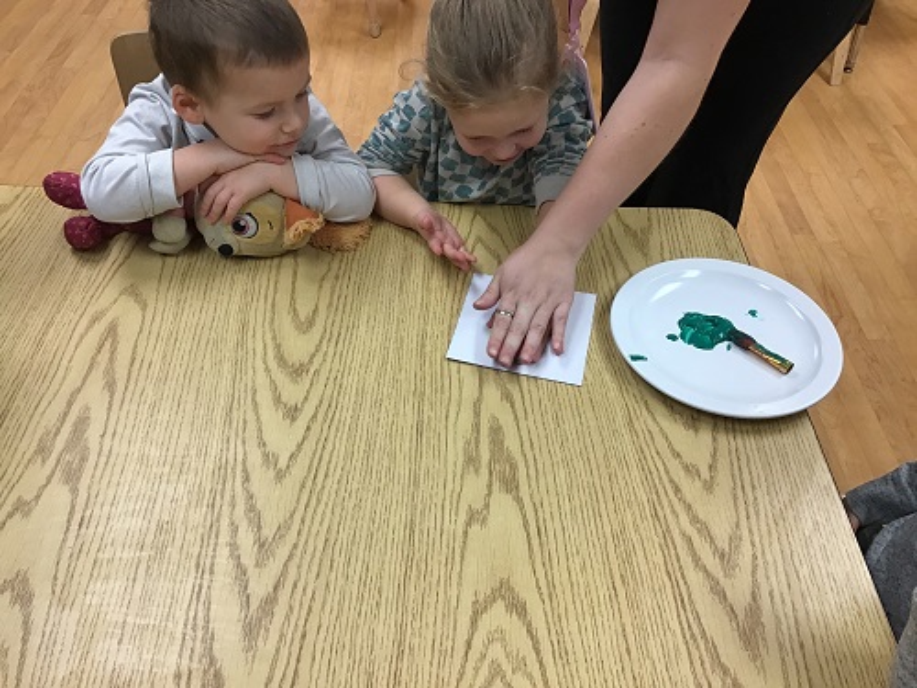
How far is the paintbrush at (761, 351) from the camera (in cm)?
85.9
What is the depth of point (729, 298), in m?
0.879
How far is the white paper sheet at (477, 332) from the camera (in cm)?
88.0
